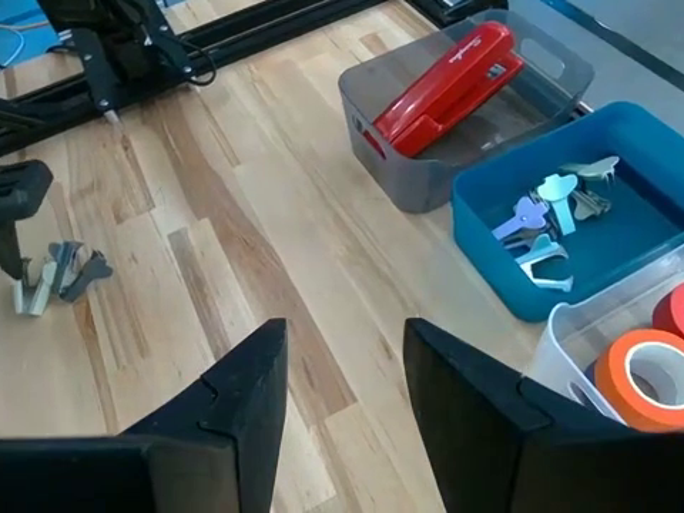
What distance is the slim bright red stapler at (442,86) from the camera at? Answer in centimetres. 42.5
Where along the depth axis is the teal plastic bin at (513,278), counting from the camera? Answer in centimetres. 34.8
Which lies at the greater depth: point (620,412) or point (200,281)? point (200,281)
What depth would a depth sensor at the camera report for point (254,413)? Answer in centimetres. 6.8
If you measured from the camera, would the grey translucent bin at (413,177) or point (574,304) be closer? point (574,304)
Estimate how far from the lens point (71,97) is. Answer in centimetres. 56.6
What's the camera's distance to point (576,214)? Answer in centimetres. 42.4
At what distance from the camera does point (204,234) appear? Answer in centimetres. 44.6
